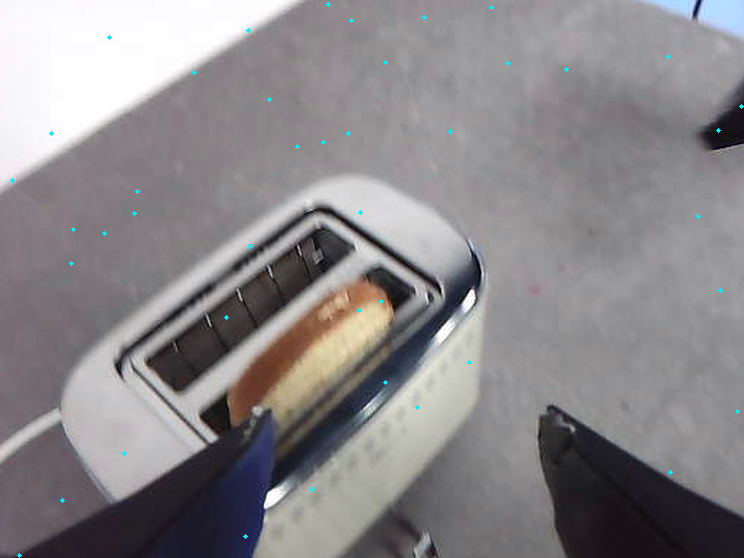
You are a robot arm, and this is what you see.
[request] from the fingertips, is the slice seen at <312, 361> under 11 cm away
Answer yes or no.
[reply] no
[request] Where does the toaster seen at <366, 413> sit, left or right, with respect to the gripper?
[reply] left
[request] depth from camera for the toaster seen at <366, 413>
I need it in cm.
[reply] 35.5 cm
